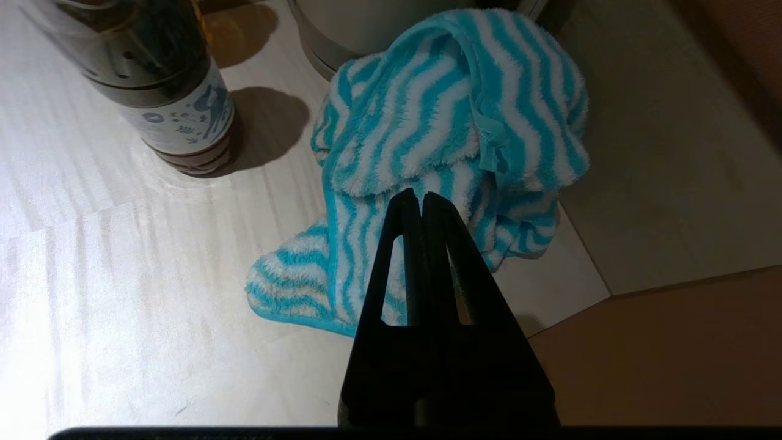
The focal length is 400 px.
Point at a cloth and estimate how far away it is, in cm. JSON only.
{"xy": [452, 120], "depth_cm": 20.0}
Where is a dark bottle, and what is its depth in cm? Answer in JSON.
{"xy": [131, 41], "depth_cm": 18.4}
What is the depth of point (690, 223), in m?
0.226
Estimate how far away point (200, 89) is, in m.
0.230
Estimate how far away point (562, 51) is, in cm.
20.9
